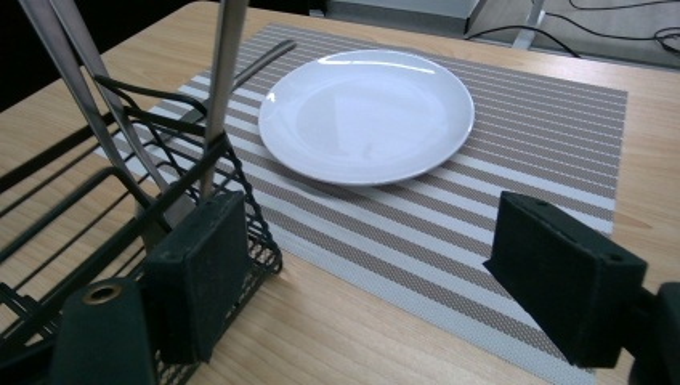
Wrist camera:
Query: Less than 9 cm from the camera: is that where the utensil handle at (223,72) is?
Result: No.
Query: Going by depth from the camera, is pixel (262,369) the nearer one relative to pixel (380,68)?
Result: Yes.
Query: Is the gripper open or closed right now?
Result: The gripper is open, with its two dark fingers apart.
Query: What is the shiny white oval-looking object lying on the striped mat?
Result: It is a white plate.
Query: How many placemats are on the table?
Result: One placemat.
